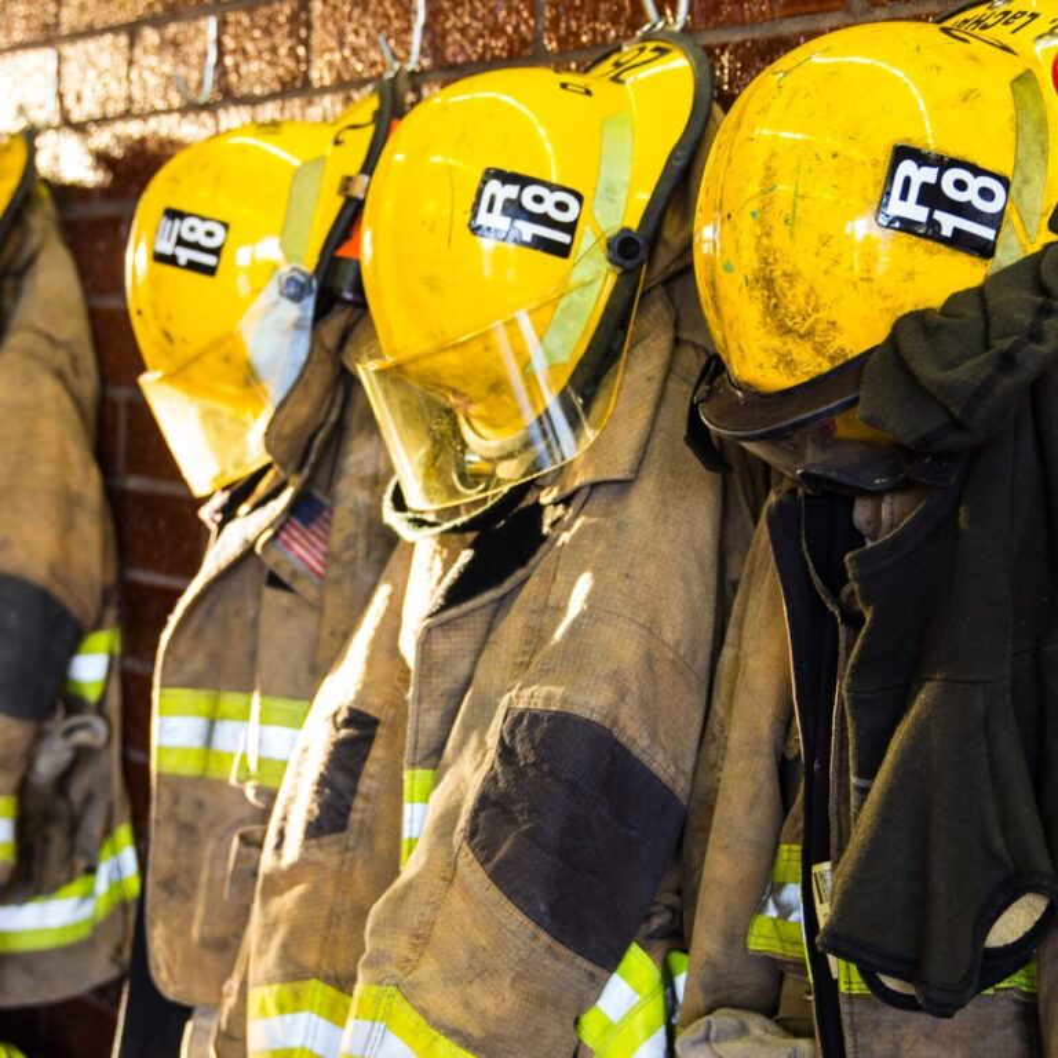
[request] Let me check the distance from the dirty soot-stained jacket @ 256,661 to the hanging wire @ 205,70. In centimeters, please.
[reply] 60.1 centimeters
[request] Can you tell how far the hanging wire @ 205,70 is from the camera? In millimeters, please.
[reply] 2088 millimeters
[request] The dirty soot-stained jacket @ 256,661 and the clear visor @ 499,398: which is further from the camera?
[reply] The dirty soot-stained jacket
